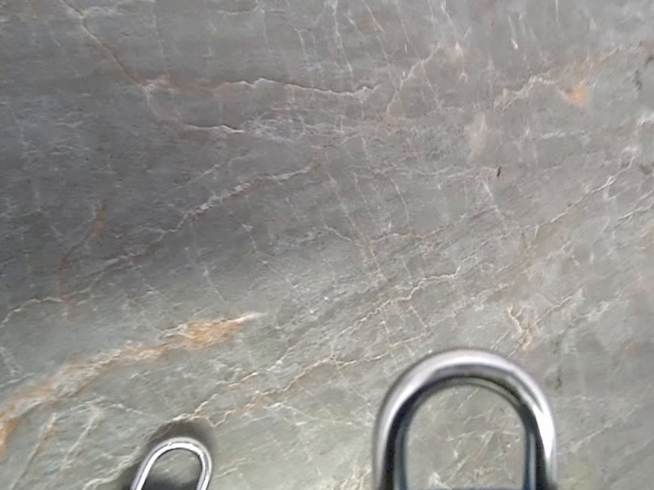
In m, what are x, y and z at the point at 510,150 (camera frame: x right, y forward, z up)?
(0.105, 0.277, 0.051)

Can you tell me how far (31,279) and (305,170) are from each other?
0.113 meters

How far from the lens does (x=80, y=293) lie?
234 mm

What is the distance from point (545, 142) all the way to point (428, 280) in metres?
0.108

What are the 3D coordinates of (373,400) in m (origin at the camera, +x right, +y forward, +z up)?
(0.024, 0.246, -0.069)

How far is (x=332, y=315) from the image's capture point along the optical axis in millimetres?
248

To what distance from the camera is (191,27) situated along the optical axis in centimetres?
25.6

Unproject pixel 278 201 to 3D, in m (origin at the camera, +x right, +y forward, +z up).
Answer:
(-0.019, 0.252, 0.019)

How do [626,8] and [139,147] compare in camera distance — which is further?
[626,8]

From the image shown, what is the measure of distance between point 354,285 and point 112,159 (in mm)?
113

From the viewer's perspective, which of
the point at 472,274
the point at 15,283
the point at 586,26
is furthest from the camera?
the point at 586,26

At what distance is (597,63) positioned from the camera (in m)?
0.297

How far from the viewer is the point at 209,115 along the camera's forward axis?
25.2cm

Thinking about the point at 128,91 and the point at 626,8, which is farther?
the point at 626,8

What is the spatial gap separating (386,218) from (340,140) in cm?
4.2

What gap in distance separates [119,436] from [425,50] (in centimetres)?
22.0

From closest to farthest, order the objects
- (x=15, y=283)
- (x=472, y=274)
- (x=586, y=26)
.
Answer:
(x=15, y=283), (x=472, y=274), (x=586, y=26)

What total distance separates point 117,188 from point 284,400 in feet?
0.357

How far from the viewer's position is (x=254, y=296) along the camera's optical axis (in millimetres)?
244

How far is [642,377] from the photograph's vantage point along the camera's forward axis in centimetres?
27.3

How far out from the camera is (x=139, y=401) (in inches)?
9.12

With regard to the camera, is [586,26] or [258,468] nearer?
[258,468]

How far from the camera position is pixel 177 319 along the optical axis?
0.781 feet
